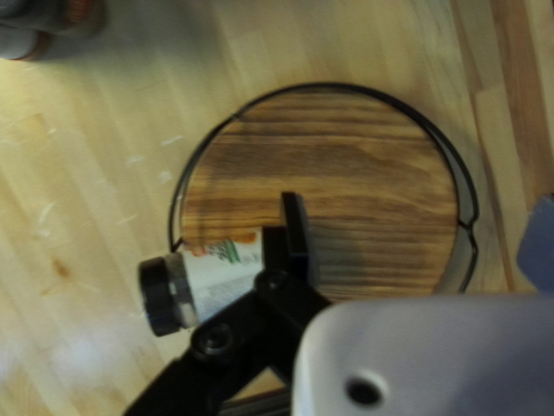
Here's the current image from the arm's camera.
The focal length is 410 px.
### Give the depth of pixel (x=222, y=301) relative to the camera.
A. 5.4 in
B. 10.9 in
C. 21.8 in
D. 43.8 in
B.

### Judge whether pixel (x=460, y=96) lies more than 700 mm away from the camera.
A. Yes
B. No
B.

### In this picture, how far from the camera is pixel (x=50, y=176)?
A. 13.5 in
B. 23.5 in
A.

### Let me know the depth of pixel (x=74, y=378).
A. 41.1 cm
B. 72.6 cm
A.

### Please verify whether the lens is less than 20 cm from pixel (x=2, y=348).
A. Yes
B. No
B.

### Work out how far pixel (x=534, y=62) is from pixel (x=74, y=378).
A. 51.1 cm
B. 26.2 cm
A.

